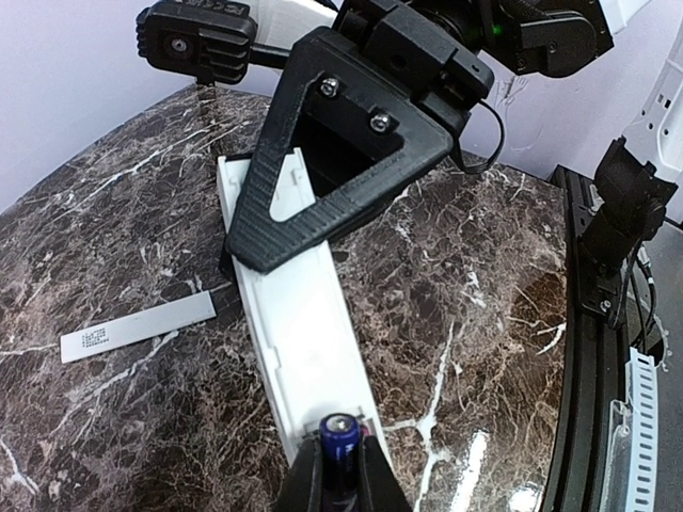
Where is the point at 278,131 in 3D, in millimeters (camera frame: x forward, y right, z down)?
(109, -17, -39)

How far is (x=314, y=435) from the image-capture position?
0.318ft

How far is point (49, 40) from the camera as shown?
365 mm

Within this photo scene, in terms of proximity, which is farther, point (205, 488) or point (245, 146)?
point (245, 146)

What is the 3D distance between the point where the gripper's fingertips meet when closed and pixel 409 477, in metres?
0.171

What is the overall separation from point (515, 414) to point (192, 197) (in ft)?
1.312

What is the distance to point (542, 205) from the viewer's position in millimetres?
442

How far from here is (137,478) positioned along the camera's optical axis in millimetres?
203

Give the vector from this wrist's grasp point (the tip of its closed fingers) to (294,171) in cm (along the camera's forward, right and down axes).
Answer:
(2.7, -1.5, -8.3)

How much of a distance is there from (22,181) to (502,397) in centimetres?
67.7

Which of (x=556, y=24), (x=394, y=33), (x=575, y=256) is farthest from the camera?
(x=575, y=256)

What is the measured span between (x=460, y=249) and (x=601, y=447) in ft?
0.809

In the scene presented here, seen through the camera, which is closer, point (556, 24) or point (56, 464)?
point (556, 24)

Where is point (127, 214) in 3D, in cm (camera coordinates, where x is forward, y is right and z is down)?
(38.1, -23.9, -5.0)

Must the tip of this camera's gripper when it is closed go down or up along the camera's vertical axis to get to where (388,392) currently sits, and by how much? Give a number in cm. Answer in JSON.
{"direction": "down", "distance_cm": 4.9}

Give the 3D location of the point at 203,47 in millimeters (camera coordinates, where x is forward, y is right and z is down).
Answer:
(132, -55, -89)

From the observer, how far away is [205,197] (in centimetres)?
40.7

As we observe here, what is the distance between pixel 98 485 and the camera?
0.192 meters

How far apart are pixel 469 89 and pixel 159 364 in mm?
283

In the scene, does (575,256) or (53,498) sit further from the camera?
(575,256)

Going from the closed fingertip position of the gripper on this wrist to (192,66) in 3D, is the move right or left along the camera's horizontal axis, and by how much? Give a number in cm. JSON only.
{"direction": "left", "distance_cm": 6.6}

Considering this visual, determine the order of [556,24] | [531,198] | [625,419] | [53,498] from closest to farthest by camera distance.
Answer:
[556,24]
[53,498]
[625,419]
[531,198]

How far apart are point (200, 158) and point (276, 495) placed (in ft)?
1.358

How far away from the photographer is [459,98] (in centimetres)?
12.1

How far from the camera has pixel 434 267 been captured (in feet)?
1.165

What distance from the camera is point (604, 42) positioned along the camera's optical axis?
15.2 centimetres

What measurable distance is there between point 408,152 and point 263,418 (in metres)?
0.215
